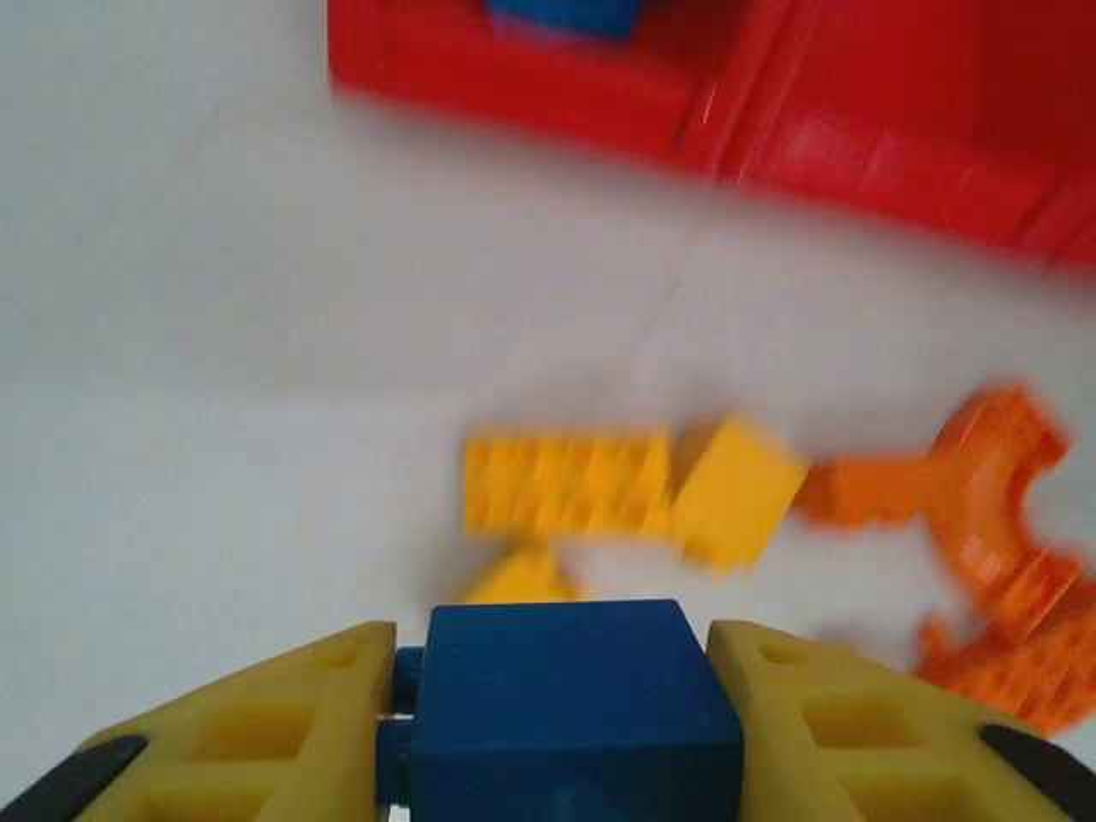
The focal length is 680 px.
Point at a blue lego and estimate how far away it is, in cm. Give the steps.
Pixel: (572, 711)
Opposite edges: (413, 711), (733, 711)
Apparent span = 733 - 413 = 320 px
Real span ≈ 3.4 cm
Depth = focal length × real span / apparent span = 680 × 3.4 / 320 = 7.2 cm
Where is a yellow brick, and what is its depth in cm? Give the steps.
Pixel: (737, 478)
Opposite edges: (685, 553), (758, 432)
Apparent span = √((758 - 685)² + (553 - 432)²) = 141 px
Real span ≈ 4.3 cm
Depth = focal length × real span / apparent span = 680 × 4.3 / 141 = 20.7 cm
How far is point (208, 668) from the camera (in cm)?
20.1
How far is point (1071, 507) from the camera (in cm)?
25.6
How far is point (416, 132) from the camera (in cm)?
22.6
